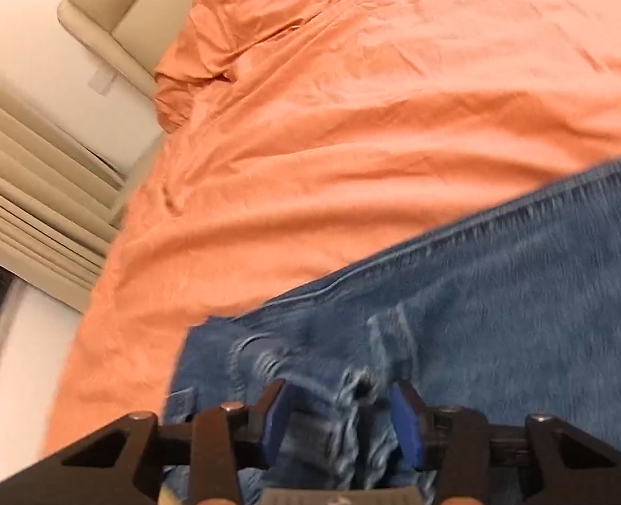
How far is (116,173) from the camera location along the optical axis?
1.639 m

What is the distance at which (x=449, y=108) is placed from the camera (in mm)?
271

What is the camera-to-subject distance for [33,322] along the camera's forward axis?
1.196 meters

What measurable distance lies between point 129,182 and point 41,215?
1.275ft

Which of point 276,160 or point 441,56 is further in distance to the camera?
point 276,160

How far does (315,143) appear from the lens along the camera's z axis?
0.384 meters

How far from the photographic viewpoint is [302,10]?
0.650 meters

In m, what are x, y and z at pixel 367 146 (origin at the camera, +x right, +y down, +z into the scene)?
(0.043, -0.082, 0.313)

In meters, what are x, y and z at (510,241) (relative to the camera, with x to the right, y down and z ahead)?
(0.094, -0.007, 0.183)

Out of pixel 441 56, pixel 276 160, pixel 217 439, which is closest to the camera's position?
pixel 217 439

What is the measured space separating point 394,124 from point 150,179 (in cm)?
64.8

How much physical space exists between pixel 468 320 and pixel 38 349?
143.5 cm

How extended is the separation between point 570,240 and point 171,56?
103.5 cm

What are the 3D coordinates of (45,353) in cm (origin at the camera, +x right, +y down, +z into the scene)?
(-91.2, 31.9, 118.6)

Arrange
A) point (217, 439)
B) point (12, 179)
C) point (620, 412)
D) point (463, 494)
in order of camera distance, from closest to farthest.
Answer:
1. point (463, 494)
2. point (217, 439)
3. point (620, 412)
4. point (12, 179)

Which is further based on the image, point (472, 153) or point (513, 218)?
point (472, 153)

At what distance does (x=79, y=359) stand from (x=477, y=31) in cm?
66.6

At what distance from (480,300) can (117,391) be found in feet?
1.337

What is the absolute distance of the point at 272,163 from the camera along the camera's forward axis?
0.410 meters

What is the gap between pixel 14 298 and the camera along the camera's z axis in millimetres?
1173

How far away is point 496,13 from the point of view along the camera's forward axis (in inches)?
11.70

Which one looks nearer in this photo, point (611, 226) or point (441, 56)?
point (611, 226)

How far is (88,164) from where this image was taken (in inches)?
59.34
